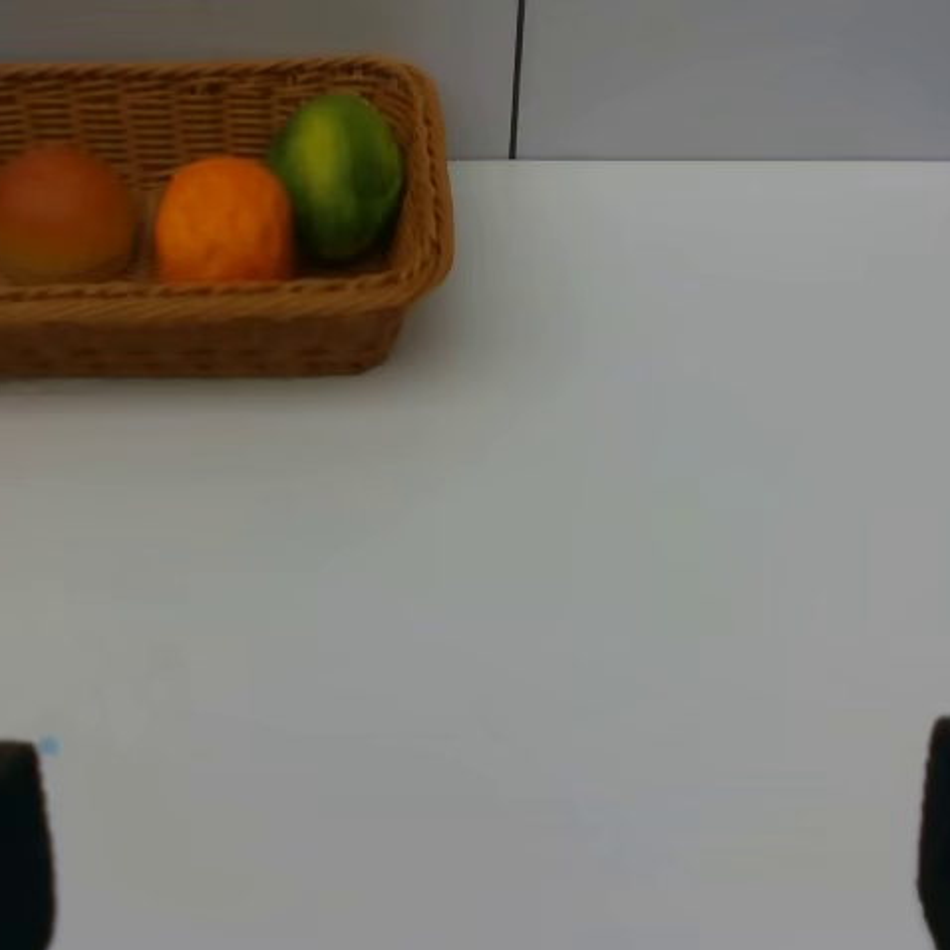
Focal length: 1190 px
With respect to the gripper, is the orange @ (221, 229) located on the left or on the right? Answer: With respect to the fingers, the orange @ (221, 229) is located on the left.
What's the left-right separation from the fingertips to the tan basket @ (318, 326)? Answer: The left-right offset of the tan basket with respect to the end effector is 55 millimetres left.
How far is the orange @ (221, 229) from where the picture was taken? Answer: The estimated depth of the orange @ (221, 229) from the camera is 493 millimetres.
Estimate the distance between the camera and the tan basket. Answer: The estimated depth of the tan basket from the camera is 500 millimetres.
